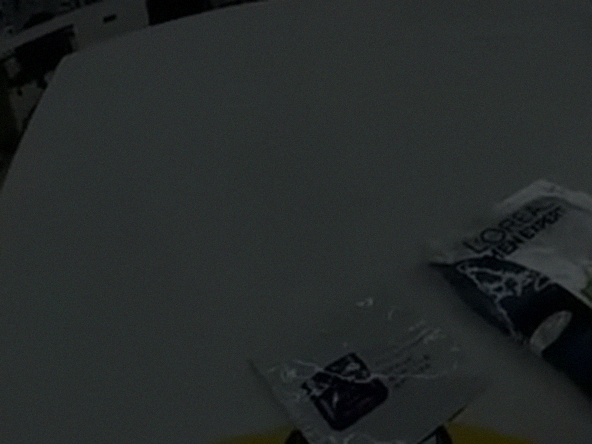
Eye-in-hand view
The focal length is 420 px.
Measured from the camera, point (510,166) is 0.224 metres away.
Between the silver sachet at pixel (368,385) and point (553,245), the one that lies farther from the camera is point (553,245).
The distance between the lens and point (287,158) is 0.253 metres.
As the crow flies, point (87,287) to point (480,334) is 0.174 metres.
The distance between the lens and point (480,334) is 0.138 metres.
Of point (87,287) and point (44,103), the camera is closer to point (87,287).
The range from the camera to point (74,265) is 0.197 metres.
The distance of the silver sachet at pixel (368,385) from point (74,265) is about 0.160 metres.
